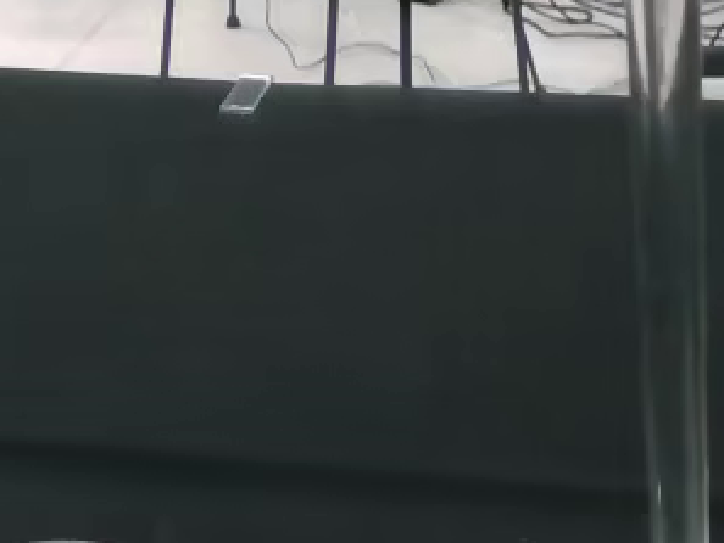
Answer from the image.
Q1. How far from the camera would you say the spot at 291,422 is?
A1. approximately 21.3 inches

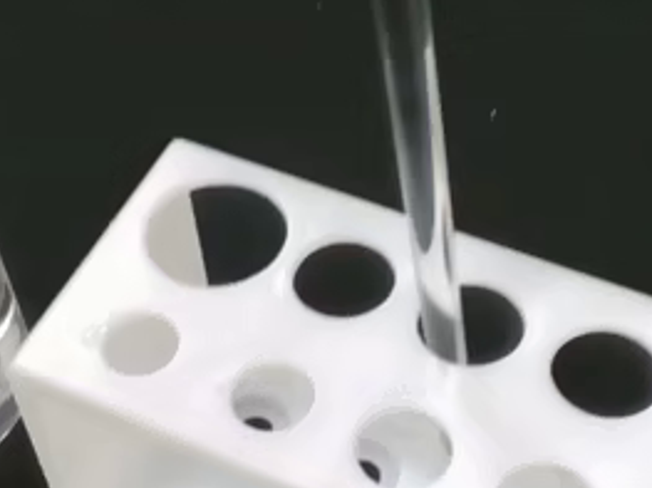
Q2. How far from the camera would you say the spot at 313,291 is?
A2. approximately 12.7 inches

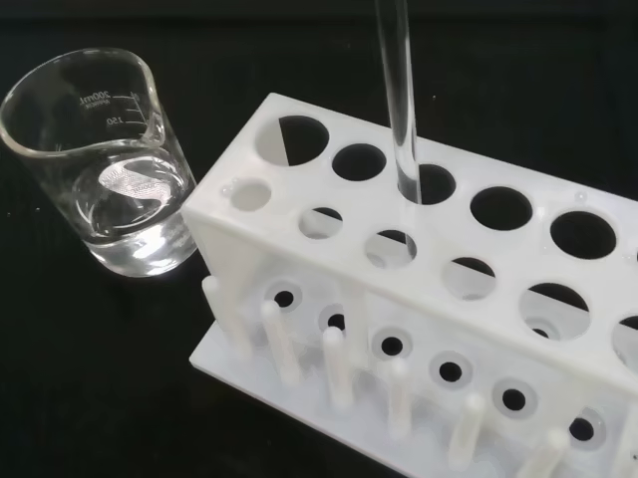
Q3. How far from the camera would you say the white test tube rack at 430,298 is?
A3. approximately 7.9 inches

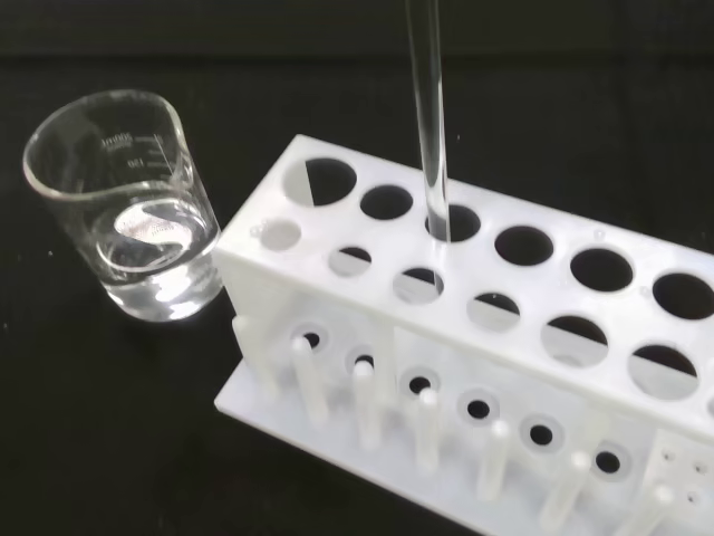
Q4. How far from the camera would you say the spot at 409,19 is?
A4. approximately 7.0 inches

